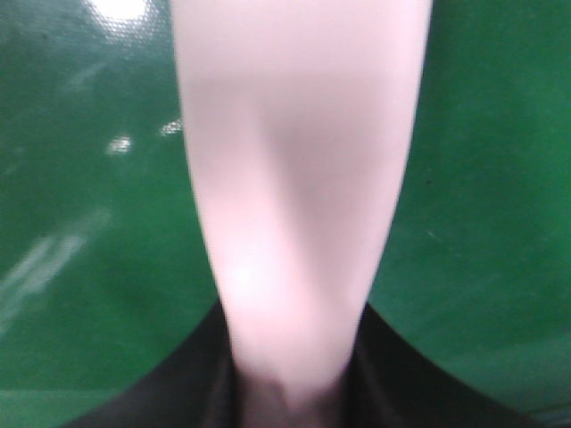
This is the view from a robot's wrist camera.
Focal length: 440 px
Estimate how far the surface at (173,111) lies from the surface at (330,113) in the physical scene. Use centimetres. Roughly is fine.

8 centimetres

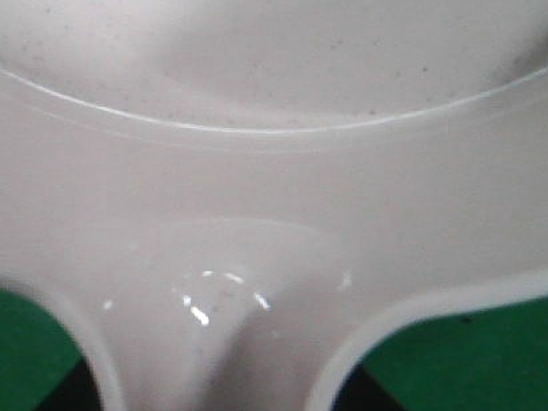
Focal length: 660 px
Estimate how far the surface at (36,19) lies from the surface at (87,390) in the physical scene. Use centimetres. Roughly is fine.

8 centimetres

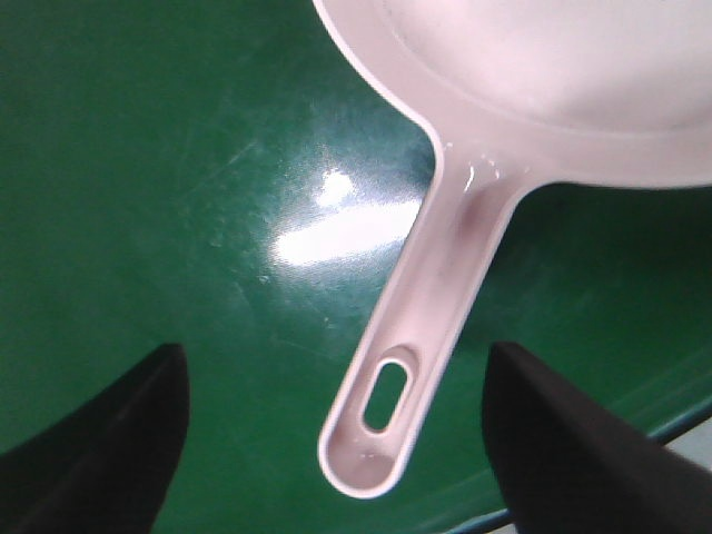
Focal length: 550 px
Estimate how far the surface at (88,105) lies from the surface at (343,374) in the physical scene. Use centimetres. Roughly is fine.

21 centimetres

